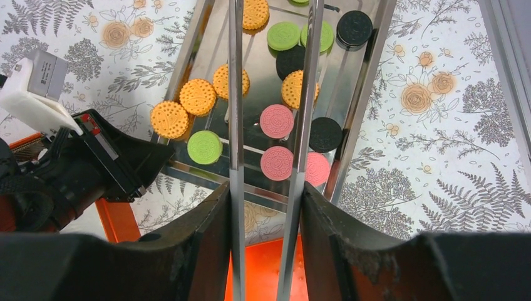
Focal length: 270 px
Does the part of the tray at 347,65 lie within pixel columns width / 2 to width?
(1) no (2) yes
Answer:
2
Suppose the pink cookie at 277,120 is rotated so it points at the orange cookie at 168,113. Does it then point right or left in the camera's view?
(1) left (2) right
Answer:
1
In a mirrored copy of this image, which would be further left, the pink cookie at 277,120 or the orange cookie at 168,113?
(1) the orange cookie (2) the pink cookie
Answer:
2
